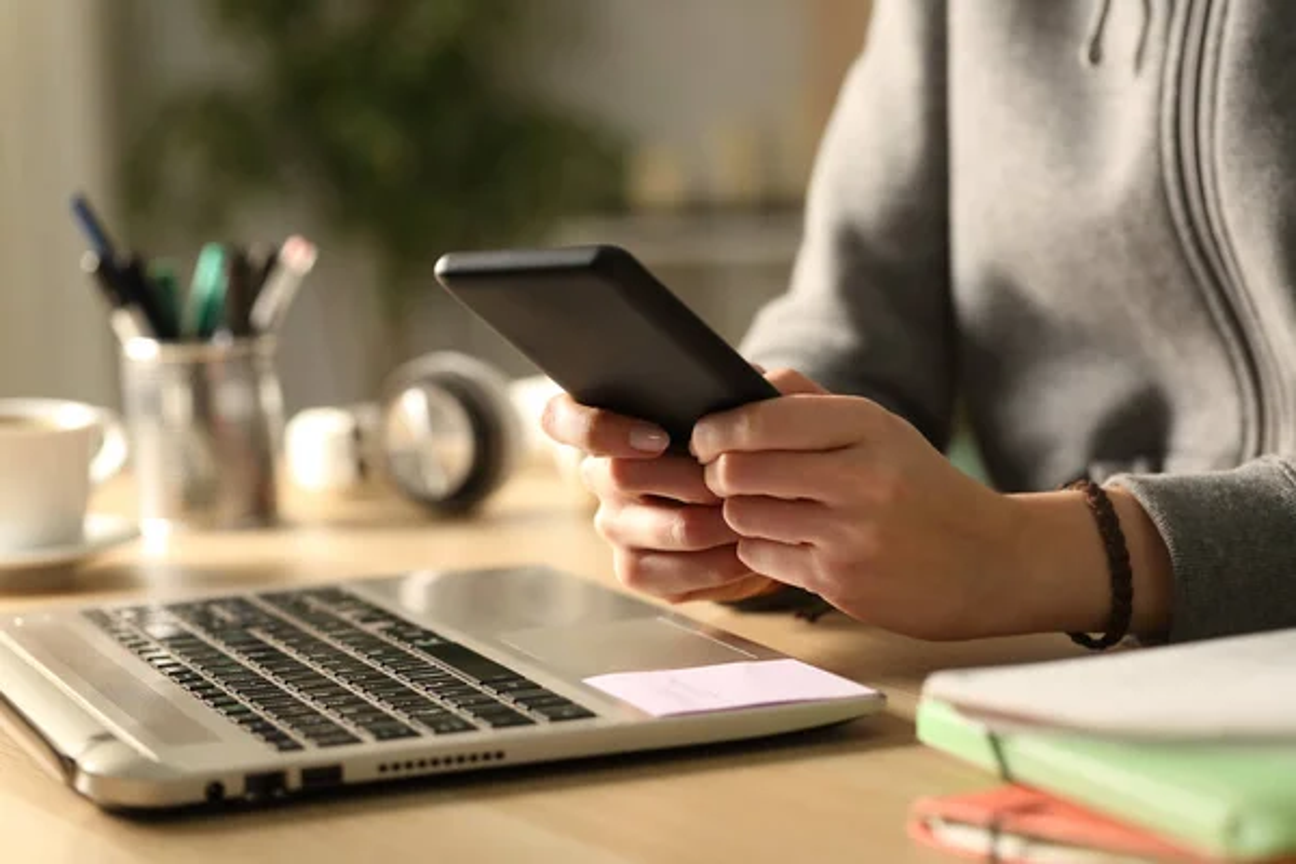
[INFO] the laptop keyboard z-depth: 1.19 m
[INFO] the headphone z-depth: 1.71 m
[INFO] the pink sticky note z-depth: 1.15 m
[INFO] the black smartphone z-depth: 1.15 m
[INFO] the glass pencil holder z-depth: 1.66 m
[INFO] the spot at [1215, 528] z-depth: 1.23 m
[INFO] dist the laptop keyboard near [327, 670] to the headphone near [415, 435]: 0.53 m
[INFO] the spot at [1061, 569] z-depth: 1.23 m
